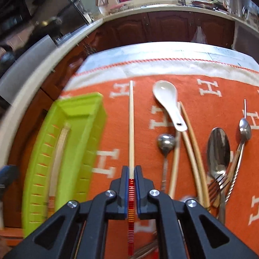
What depth would a depth sensor at the camera report for the white ceramic spoon at x=168, y=101?
A. 338 mm
B. 102 mm
C. 186 mm
D. 616 mm
C. 186 mm
What's the range from the camera to the orange cloth at x=220, y=89?
A. 180 mm
B. 362 mm
A. 180 mm
What's farther from the viewpoint: the green tray at x=92, y=139 or the point at x=158, y=94?
A. the point at x=158, y=94
B. the green tray at x=92, y=139
A. the point at x=158, y=94
How far away does the point at x=142, y=184 sit from the point where this was shot?
A. 87 mm
B. 49 mm
A. 87 mm
As seen in the photo, which lies farther from the camera: the point at x=139, y=124 or the point at x=128, y=47?
A. the point at x=139, y=124
B. the point at x=128, y=47
B. the point at x=128, y=47
When you look at this photo, can you tell me which of the two, the point at x=134, y=132 or the point at x=226, y=176, is positioned farther away from the camera that took it?
A. the point at x=134, y=132
B. the point at x=226, y=176
A. the point at x=134, y=132
Estimate how far from the lens the point at x=45, y=61 is.
A. 1118 mm
B. 338 mm
C. 504 mm
D. 750 mm
B. 338 mm
How far do you reckon the white ceramic spoon at x=168, y=101 is from the green tray at x=92, y=139?
A. 130 mm
B. 73 mm
A. 130 mm
